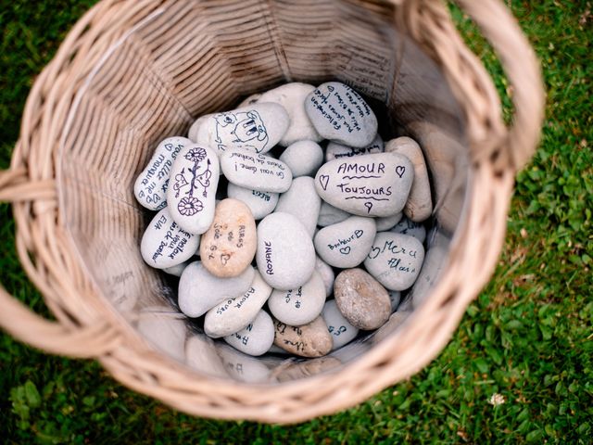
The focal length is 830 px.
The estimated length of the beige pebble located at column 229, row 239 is 7 cm.
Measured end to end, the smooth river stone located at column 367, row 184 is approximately 9 cm.
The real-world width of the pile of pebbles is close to 26 cm.
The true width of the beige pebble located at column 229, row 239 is 5 cm.
